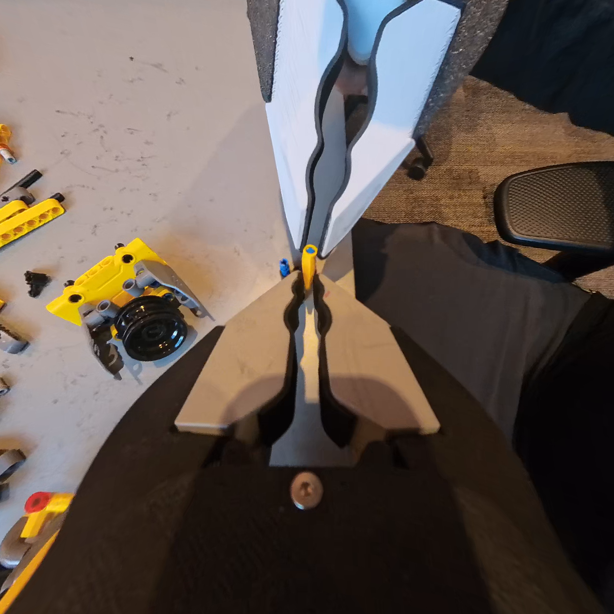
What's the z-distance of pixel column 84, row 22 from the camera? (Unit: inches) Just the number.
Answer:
8.8
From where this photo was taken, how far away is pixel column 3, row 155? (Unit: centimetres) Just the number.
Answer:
18.8
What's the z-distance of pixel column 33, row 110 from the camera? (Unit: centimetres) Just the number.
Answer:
20.3
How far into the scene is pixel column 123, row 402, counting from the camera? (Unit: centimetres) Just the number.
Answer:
15.9
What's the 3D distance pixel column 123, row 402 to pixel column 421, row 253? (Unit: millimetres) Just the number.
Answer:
287
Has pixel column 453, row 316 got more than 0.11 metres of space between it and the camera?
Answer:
yes
